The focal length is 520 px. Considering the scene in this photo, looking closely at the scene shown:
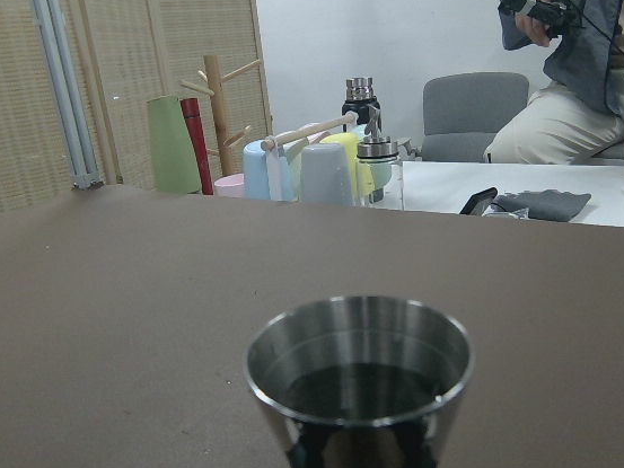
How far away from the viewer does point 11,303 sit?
44.8cm

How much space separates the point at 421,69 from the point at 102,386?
2336 mm

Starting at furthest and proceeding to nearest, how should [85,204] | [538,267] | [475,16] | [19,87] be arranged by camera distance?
[475,16] > [19,87] > [85,204] > [538,267]

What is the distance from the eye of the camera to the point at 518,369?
0.937 ft

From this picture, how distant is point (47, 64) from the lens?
79.2 centimetres

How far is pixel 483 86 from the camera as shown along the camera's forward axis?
7.065 ft

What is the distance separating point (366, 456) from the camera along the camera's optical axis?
10.2 centimetres

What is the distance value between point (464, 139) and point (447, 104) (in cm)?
16.9

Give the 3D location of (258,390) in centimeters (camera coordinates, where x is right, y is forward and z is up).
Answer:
(-1.1, 10.5, -3.1)

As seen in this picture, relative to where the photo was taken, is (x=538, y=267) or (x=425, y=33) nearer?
(x=538, y=267)

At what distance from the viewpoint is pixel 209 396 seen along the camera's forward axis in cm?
29.5

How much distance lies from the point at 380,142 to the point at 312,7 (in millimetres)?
2177

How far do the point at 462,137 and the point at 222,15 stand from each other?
1.09 meters

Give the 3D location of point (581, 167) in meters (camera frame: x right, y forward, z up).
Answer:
(0.562, 1.080, 0.139)

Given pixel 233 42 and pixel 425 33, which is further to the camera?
pixel 425 33

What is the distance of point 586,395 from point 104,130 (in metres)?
1.37

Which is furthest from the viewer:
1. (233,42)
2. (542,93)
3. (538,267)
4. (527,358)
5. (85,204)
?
(233,42)

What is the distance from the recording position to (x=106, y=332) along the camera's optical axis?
380 millimetres

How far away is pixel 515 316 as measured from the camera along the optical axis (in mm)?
339

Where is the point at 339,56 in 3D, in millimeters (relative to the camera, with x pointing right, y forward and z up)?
(134, 2578, 874)

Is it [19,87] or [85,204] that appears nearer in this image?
[85,204]

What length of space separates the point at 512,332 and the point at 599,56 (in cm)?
120.9

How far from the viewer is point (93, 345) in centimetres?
36.4
